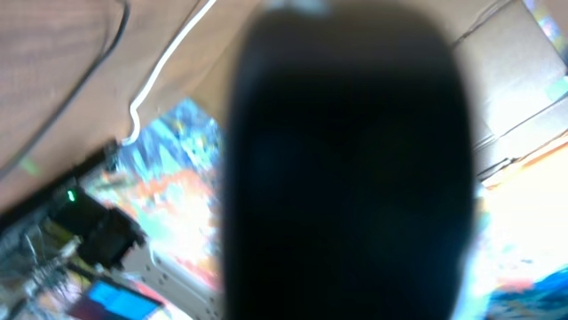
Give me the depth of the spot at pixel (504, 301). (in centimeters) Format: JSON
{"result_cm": 112.7}

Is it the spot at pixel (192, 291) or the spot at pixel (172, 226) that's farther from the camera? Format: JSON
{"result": "spot at pixel (172, 226)"}

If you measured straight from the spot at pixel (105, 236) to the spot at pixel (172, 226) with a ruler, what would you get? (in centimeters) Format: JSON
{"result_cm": 85.0}

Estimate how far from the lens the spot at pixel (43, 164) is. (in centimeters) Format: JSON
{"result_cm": 38.3}

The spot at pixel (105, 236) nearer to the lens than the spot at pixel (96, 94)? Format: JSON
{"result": false}

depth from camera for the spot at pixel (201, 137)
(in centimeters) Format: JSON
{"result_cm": 103.1}

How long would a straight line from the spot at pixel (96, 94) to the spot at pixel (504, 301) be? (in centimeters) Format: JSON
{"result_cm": 148.9}

